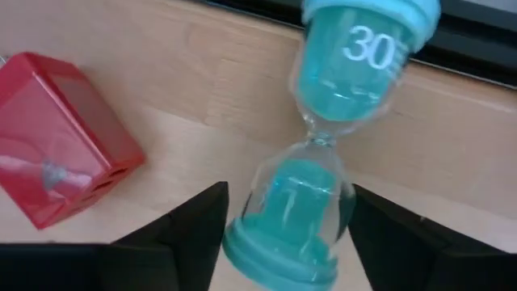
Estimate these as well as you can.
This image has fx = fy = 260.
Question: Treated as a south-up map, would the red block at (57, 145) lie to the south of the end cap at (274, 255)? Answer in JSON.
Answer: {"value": "yes"}

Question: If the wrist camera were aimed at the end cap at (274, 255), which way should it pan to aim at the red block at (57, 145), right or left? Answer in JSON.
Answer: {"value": "left"}

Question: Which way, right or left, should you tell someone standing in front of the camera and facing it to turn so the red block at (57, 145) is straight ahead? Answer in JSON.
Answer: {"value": "right"}

